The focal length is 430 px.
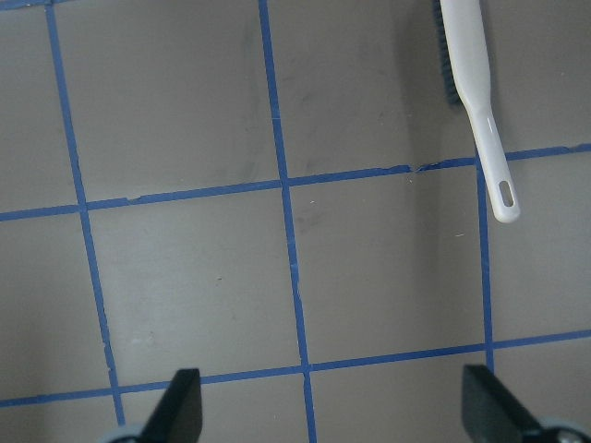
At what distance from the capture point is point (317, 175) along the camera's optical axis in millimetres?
515

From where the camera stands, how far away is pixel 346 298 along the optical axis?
537mm

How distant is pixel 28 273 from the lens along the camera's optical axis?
524mm

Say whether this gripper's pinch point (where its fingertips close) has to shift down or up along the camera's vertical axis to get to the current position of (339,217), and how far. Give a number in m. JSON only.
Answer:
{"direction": "up", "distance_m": 0.062}

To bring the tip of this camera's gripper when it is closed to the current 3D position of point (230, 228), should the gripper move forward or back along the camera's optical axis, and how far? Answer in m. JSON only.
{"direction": "forward", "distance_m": 0.362}

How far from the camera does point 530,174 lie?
1.709 feet

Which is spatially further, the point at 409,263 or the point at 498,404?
the point at 409,263

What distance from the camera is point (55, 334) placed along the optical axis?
536 mm

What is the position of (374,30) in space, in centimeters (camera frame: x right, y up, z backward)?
(8.5, 21.7, -49.3)

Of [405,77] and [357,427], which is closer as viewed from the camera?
[405,77]

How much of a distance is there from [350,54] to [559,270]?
374mm

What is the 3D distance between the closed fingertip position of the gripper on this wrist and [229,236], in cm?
37.9

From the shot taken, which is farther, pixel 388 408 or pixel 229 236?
pixel 388 408

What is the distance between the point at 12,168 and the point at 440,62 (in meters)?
0.521

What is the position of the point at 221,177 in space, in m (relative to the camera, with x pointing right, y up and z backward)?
(-0.096, 0.049, -0.513)

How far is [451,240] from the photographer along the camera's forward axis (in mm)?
530

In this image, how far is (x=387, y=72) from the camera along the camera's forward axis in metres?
0.500

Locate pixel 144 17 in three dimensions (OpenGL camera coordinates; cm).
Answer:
(-17.9, 23.0, -48.6)

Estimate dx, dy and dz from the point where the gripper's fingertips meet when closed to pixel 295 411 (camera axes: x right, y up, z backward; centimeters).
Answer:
(-1.9, -19.1, -39.6)

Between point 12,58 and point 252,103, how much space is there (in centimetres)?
28.1

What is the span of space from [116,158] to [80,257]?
131 millimetres

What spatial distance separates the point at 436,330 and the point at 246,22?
17.36 inches

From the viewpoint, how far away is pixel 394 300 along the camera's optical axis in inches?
21.19

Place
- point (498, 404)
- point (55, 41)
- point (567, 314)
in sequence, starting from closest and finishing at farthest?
1. point (498, 404)
2. point (55, 41)
3. point (567, 314)

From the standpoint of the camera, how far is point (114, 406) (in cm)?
55.0

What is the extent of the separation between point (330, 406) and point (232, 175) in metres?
0.323

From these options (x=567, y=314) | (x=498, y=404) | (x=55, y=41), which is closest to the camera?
(x=498, y=404)
